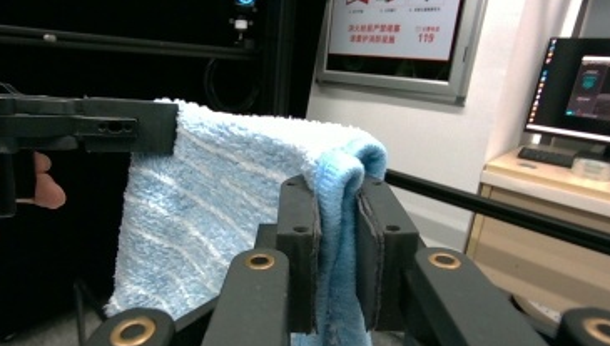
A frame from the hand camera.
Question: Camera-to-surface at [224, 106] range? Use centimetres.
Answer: around 140.7 cm

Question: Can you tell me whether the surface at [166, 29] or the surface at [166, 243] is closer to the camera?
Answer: the surface at [166, 243]

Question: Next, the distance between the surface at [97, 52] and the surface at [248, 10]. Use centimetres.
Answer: around 51.3 cm

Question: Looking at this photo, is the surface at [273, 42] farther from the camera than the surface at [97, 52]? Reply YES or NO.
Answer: YES

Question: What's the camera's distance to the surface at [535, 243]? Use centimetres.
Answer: around 115.9 cm

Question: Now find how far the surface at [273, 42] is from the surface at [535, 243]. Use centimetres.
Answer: around 109.9 cm

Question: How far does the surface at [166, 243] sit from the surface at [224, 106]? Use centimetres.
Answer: around 129.5 cm

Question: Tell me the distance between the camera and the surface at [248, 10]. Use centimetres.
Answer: around 127.1 cm

